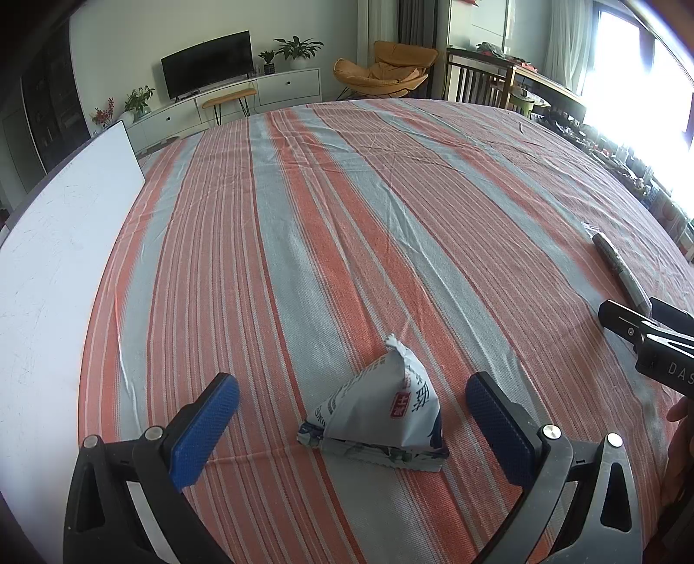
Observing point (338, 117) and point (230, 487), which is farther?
point (338, 117)

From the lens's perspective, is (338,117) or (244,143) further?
(338,117)

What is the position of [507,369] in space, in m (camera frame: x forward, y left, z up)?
(0.114, -0.078, -0.035)

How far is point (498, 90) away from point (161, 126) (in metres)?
2.880

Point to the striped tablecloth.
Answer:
(347,217)

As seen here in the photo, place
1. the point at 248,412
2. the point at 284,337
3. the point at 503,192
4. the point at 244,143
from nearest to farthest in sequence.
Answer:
1. the point at 248,412
2. the point at 284,337
3. the point at 503,192
4. the point at 244,143

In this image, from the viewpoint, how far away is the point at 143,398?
10.3 centimetres

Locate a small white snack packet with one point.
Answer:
(381, 412)

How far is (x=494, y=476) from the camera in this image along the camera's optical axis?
3.31 inches

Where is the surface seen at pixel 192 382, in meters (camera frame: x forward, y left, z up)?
(0.111, 0.078, -0.042)

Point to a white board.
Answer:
(52, 260)

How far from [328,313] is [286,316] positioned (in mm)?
22

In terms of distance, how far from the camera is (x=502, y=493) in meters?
0.078

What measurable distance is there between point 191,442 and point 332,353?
2.93 inches

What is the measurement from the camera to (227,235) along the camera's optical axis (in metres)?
0.174

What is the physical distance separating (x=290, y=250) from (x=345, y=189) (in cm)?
7.9

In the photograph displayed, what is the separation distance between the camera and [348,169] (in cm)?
22.5

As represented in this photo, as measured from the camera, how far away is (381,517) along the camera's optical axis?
78 millimetres

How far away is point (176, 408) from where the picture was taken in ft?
0.335

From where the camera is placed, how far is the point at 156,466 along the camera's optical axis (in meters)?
0.045
